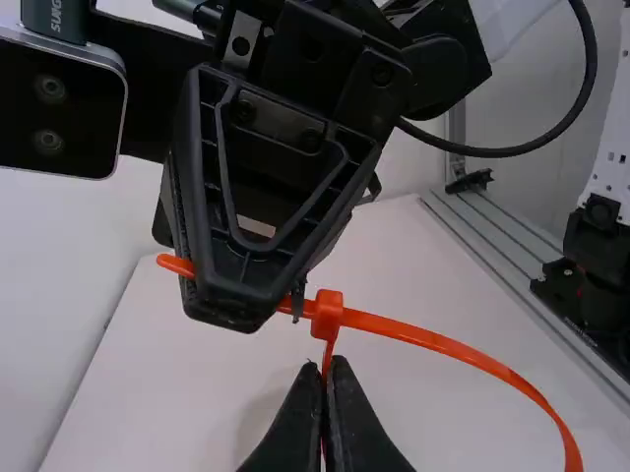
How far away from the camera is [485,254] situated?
2.161ft

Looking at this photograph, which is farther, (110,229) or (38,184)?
(110,229)

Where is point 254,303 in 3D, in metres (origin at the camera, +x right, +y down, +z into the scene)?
(-0.014, 0.013, 0.076)

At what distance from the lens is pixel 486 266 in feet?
2.13

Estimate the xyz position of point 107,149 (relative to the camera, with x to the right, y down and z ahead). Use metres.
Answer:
(-0.080, -0.033, 0.141)

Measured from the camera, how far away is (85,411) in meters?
0.54

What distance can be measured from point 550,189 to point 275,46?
46.09 inches

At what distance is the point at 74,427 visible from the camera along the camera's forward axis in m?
0.52

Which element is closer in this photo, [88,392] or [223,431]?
[223,431]

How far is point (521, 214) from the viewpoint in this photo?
730 mm

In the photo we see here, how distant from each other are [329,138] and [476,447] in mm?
408

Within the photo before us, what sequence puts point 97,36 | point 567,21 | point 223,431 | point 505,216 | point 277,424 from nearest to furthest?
1. point 277,424
2. point 97,36
3. point 223,431
4. point 505,216
5. point 567,21

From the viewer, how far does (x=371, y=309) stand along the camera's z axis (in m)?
0.62

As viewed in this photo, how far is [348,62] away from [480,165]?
0.90 meters

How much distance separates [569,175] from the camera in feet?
3.55

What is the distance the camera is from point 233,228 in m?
0.08

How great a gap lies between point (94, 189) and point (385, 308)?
2.169 ft

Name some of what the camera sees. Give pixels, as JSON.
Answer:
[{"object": "cable tie", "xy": [438, 342]}]
